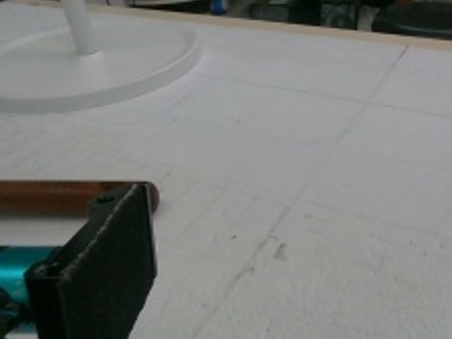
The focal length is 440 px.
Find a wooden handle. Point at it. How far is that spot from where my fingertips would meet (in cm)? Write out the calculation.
Where the fingertips would meet: pixel (302, 216), depth ≈ 11.2 cm
Wooden handle: pixel (23, 196), depth ≈ 22.2 cm
Forward = object depth − fingertip depth = 22.2 − 11.2 = 11.0 cm
Right of the fingertips ≈ -13.3 cm
Down from the fingertips ≈ -0.4 cm
Total distance = √(forward² + right² + down²) = √(11.0² + (-13.3)² + (-0.4)²) = 17.3 cm
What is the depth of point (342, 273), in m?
0.19
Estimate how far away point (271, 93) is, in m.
0.34
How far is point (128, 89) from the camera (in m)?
0.34
